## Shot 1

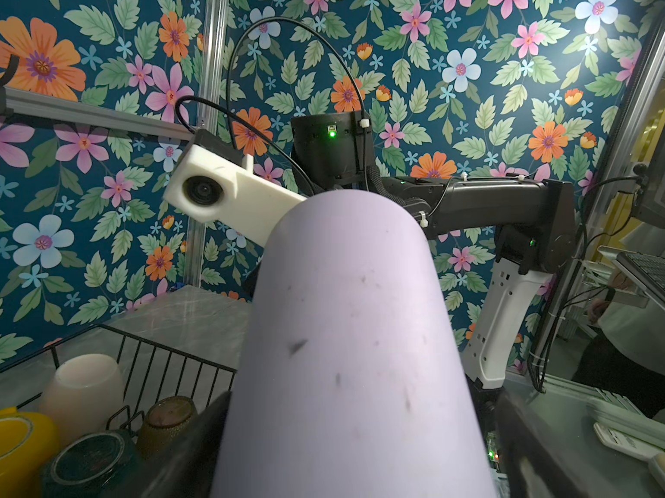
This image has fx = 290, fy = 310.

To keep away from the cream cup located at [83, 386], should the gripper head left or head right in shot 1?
Right

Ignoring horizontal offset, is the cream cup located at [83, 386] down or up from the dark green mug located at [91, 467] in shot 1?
Up

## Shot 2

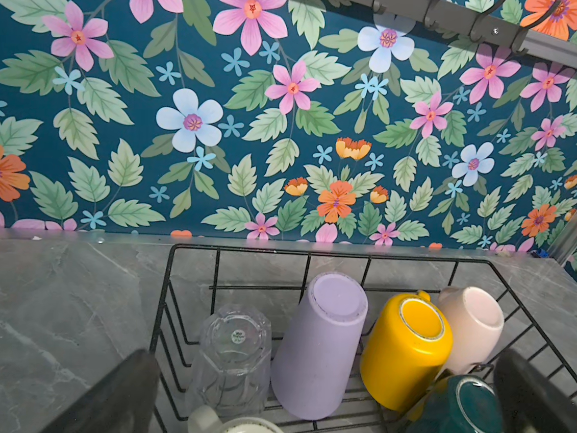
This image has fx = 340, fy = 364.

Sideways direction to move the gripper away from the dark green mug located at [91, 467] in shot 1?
Right

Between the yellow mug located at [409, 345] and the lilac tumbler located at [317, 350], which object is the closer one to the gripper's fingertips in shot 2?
The lilac tumbler

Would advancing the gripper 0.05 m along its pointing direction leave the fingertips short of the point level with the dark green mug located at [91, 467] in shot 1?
Yes

